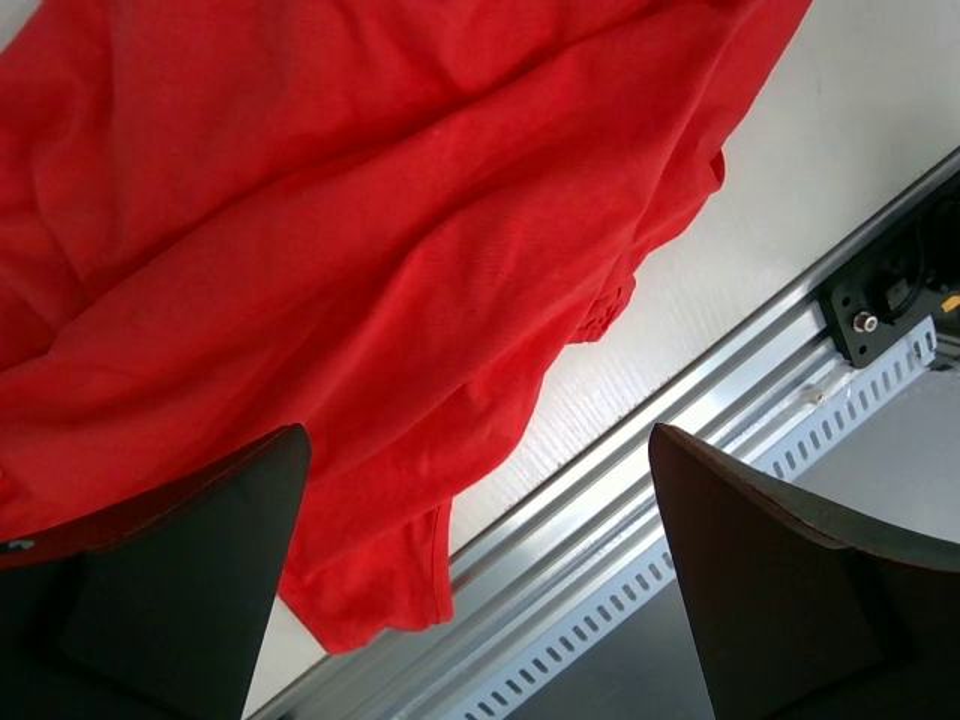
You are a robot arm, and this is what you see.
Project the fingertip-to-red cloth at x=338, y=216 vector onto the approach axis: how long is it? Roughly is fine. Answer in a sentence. To be level with the red cloth at x=338, y=216, the gripper must still advance 0.11 m.
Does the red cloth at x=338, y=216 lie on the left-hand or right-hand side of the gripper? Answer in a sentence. Compared with the jaws, the red cloth at x=338, y=216 is off to the left.
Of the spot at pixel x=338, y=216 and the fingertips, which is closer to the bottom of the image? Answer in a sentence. The fingertips are closer to the bottom edge than the spot at pixel x=338, y=216.
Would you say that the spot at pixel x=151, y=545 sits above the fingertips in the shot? No.
